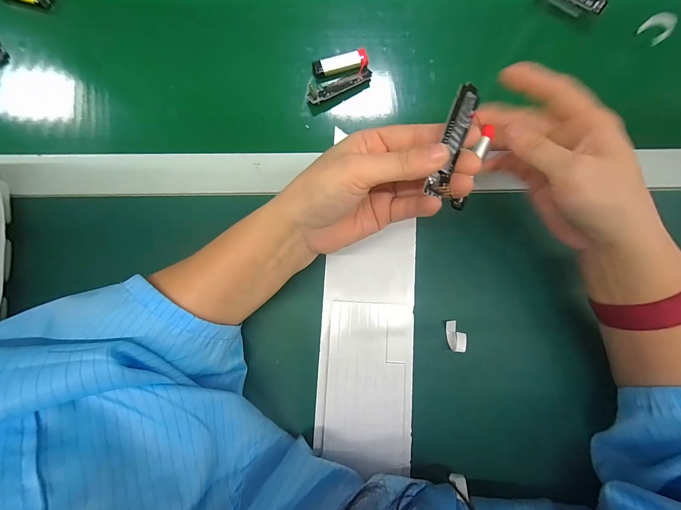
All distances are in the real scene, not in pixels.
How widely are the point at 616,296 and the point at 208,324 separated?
280 mm

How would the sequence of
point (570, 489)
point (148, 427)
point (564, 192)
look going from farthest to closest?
1. point (570, 489)
2. point (564, 192)
3. point (148, 427)

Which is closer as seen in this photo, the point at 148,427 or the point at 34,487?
the point at 34,487

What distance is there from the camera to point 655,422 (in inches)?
7.80

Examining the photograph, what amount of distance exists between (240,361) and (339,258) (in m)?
0.117

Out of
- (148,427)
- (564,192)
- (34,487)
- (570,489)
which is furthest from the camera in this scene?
(570,489)

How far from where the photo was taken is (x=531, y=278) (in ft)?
0.898

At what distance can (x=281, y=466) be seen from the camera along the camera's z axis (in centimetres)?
18.5

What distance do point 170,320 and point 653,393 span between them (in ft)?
1.079

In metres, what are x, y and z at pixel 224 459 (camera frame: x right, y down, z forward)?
(-0.073, 0.129, 0.181)

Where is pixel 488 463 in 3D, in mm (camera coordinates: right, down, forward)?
(121, 170, 235)

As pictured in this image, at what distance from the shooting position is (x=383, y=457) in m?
0.234

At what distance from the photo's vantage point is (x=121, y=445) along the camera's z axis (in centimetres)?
15.4

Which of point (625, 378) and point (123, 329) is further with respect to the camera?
point (625, 378)

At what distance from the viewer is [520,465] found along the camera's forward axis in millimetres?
235

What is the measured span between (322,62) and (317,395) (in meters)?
0.316

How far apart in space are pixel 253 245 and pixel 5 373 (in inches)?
5.20

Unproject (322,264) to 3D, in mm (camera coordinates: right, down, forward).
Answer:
(-16, 8, 259)

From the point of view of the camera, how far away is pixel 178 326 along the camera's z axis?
182 mm

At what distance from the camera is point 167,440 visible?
0.537 feet

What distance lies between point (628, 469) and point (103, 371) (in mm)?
350

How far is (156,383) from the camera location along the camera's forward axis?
167 millimetres

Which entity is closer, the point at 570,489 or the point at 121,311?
the point at 121,311
